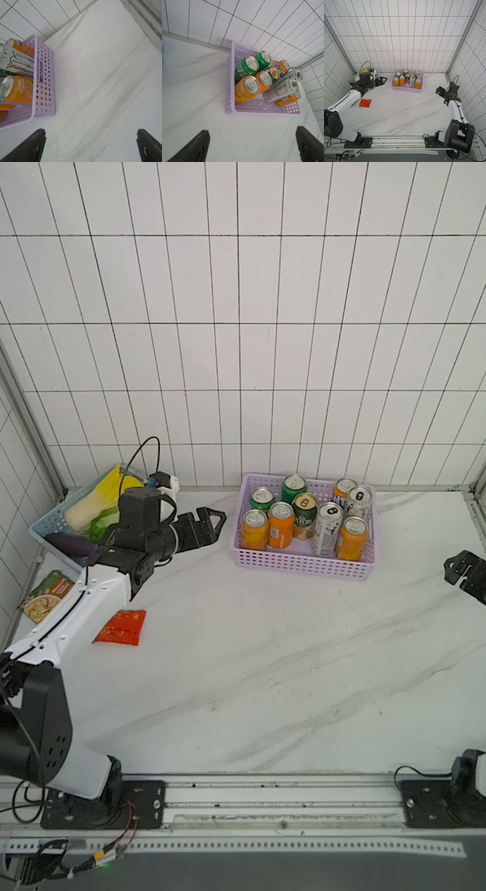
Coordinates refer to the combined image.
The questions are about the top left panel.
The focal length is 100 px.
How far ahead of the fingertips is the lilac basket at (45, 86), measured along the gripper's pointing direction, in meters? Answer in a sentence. Looking down the gripper's axis, the fingertips are behind the lilac basket at (45, 86) by 0.18 meters.
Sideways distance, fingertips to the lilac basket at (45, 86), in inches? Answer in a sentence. The left-right offset of the lilac basket at (45, 86) with respect to the end effector is 5 inches left.
